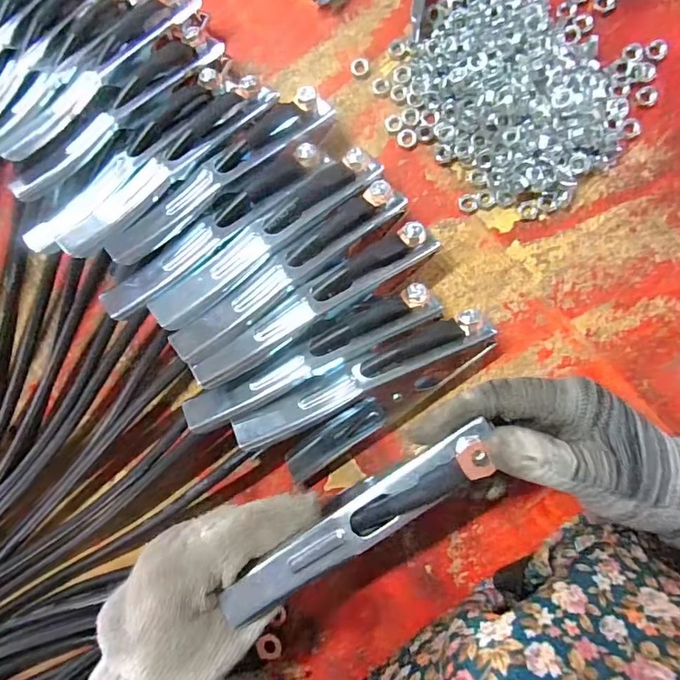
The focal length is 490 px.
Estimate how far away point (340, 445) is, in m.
0.338
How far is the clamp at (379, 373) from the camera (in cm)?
30.0
